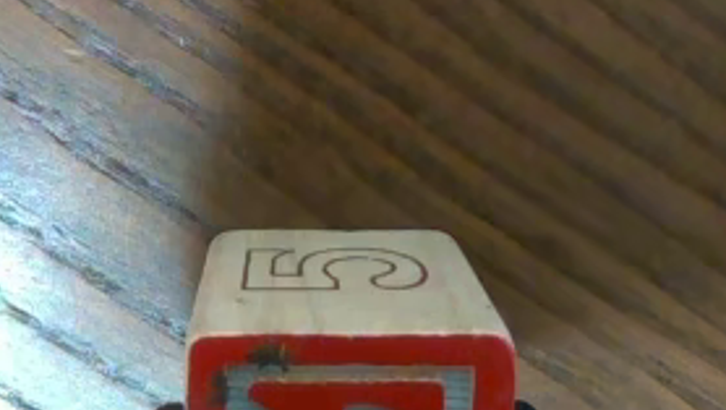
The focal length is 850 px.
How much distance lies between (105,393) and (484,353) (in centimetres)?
5.5

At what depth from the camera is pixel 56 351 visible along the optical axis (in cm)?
10.7

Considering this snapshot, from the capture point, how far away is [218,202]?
0.339 feet

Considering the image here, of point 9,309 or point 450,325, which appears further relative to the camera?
point 9,309

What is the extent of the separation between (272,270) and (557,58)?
42 mm

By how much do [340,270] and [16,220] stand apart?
0.041 meters

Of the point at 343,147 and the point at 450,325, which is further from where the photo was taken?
the point at 343,147

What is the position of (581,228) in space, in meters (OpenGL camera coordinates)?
(0.027, -0.003, -0.108)

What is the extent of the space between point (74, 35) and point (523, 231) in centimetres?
5.9

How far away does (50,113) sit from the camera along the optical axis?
9.9 cm

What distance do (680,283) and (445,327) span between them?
0.046 meters

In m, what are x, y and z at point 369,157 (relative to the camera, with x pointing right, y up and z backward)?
(0.001, 0.006, -0.103)

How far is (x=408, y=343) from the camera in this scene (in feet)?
0.254

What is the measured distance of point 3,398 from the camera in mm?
108

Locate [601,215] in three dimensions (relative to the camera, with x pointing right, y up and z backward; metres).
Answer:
(0.030, -0.001, -0.108)

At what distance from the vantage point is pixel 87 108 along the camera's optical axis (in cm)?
9.9

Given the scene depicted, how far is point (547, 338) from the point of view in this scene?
0.112 meters

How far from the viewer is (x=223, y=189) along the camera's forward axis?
4.05 inches

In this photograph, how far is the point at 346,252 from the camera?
3.87 inches

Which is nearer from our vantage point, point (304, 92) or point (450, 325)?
point (450, 325)
